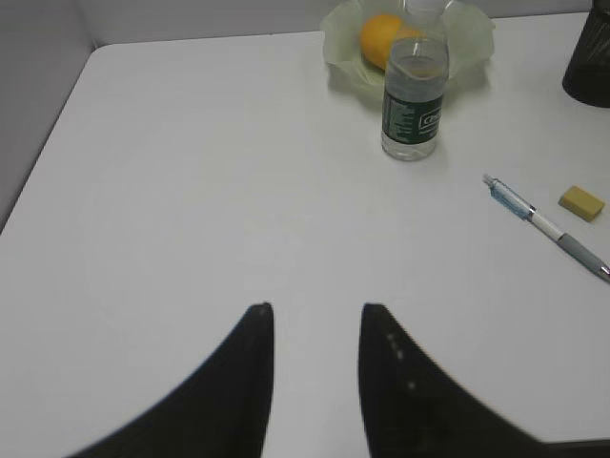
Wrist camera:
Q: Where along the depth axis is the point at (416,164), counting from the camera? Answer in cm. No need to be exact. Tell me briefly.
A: Maybe 50 centimetres.
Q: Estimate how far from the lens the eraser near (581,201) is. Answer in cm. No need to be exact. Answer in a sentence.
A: The camera is 44 centimetres from the eraser near (581,201).
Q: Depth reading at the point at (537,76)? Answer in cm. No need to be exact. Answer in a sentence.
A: It's about 59 centimetres away.
